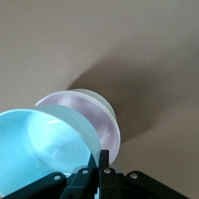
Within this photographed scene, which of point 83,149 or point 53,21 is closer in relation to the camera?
point 83,149

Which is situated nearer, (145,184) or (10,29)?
(145,184)

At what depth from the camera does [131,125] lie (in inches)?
9.07

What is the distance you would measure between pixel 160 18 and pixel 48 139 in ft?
0.611

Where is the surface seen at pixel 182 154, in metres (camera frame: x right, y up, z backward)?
(0.123, -0.082, -0.228)

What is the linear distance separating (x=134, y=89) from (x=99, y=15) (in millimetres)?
101

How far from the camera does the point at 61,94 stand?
219mm

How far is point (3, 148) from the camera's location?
16.3 centimetres

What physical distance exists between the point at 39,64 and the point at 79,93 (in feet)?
0.232

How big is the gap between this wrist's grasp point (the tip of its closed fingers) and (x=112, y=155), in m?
0.060

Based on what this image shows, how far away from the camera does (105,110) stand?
21.4 centimetres

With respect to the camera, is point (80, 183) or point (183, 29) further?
point (183, 29)

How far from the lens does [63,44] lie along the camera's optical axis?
21.4 centimetres

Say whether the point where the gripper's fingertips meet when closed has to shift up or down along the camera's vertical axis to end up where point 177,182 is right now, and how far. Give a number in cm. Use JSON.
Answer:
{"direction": "down", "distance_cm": 7.1}

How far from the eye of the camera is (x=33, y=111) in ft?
0.430

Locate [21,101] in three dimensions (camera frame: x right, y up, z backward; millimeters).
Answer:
(-122, -4, -261)

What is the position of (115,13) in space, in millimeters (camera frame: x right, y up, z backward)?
(18, 102, -187)

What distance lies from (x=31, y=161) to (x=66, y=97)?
0.089m

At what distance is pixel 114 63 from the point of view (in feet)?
0.680

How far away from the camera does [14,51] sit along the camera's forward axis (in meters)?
0.233

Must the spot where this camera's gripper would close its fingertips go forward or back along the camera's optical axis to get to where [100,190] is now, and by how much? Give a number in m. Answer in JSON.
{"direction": "back", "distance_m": 0.073}

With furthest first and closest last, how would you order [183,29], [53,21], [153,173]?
1. [153,173]
2. [53,21]
3. [183,29]

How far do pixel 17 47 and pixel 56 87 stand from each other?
77mm

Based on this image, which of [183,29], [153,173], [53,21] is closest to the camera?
[183,29]

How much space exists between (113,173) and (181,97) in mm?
141

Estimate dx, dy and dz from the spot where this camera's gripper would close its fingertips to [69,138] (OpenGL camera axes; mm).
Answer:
(-33, 17, -14)

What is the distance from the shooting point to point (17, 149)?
0.568 feet
